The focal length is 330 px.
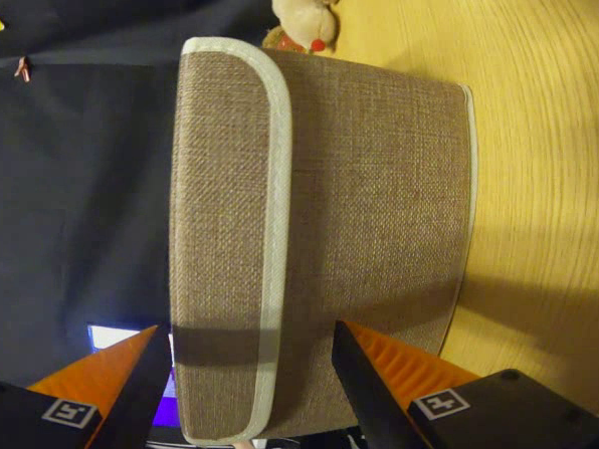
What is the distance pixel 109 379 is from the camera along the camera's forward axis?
0.089 meters

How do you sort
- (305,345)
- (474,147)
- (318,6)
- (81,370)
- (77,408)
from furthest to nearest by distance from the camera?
(318,6) → (474,147) → (305,345) → (81,370) → (77,408)

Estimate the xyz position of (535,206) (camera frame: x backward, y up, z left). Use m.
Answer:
(-0.146, 0.007, -0.130)

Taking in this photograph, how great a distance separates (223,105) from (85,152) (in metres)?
1.125

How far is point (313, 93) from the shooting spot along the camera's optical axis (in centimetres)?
13.6

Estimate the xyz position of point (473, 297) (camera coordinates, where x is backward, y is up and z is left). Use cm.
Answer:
(-18.9, -5.6, -11.5)

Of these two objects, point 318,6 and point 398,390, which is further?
point 318,6

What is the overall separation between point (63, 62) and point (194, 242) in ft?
4.483

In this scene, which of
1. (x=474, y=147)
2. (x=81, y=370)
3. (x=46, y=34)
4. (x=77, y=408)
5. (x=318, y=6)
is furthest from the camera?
(x=46, y=34)

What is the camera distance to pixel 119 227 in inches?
39.32

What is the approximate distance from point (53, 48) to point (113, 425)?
1.420 m

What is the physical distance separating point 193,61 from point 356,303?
5.95 inches

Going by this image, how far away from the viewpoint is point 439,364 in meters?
0.107

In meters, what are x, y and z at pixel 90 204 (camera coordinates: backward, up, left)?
(-0.972, 0.067, 0.712)

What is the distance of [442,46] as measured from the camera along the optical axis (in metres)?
0.200

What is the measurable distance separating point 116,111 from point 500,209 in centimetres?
119.1

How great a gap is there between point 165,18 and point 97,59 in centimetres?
36.2

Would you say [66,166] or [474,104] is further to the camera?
[66,166]

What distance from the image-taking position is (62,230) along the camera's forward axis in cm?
94.8

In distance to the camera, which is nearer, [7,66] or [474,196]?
[474,196]

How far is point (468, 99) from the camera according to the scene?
7.02 inches

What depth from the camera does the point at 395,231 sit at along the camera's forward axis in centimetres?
16.5

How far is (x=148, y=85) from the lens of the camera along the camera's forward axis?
98.8cm
